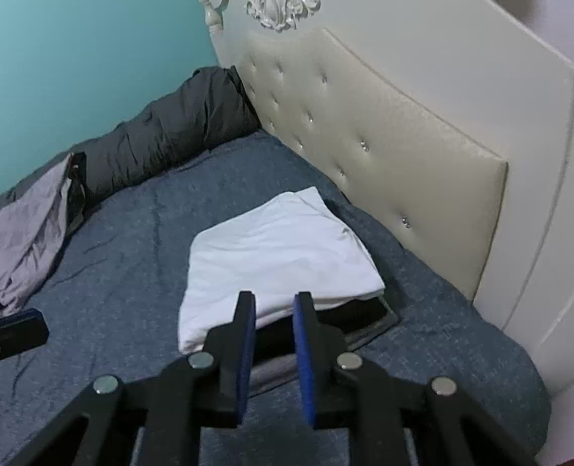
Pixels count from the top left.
further back: pixel <131, 362> or pixel <63, 12>: pixel <63, 12>
further back: pixel <116, 296> or pixel <533, 268>: pixel <116, 296>
further back: pixel <68, 21> or pixel <216, 234>: pixel <68, 21>
